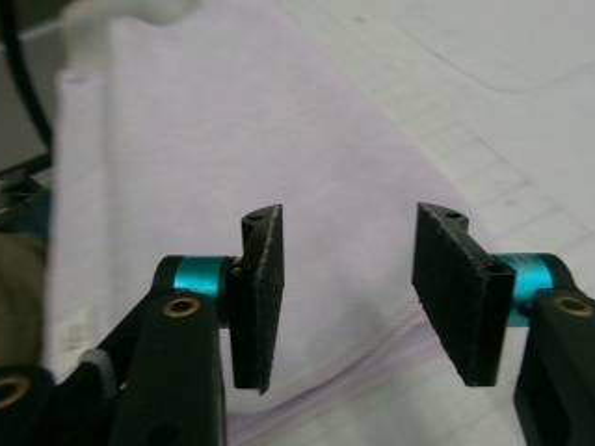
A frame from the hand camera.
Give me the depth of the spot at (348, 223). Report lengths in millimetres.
roughly 206 mm

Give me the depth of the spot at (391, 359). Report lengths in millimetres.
roughly 164 mm

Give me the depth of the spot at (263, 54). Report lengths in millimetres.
roughly 326 mm

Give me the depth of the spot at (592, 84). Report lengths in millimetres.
roughly 228 mm

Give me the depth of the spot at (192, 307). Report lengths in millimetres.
roughly 69 mm

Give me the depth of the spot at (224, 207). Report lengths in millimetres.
roughly 232 mm

